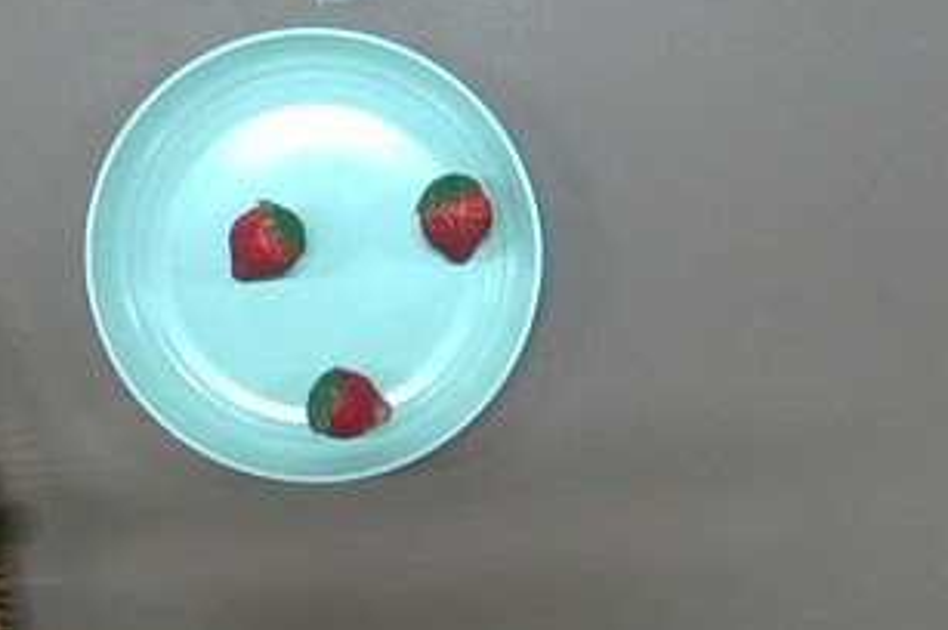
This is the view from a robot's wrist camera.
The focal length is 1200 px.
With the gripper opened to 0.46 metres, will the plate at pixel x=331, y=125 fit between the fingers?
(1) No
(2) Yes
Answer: (2)
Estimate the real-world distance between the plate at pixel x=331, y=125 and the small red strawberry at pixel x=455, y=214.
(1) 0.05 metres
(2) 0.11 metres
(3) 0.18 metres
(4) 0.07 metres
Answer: (4)
